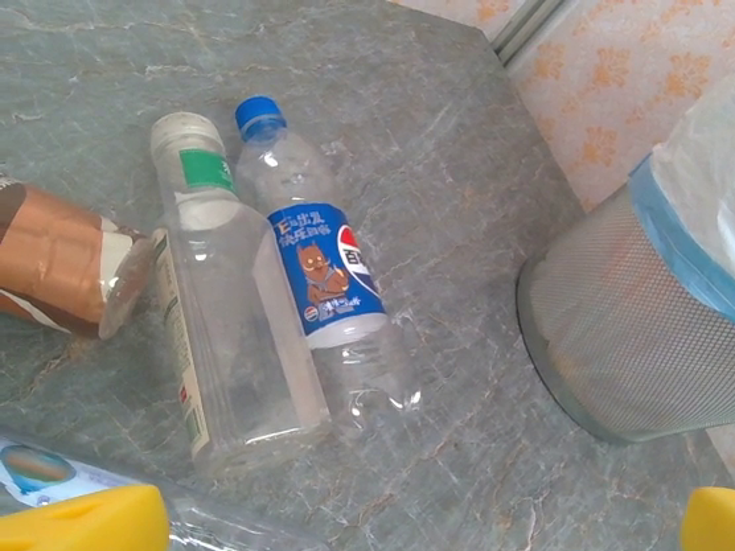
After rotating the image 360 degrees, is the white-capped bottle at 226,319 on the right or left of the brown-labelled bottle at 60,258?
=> right
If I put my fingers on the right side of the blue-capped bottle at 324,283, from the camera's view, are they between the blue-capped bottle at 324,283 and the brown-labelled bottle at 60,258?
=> no
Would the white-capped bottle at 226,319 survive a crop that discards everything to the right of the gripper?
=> yes
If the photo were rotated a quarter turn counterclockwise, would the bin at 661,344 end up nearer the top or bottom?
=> top
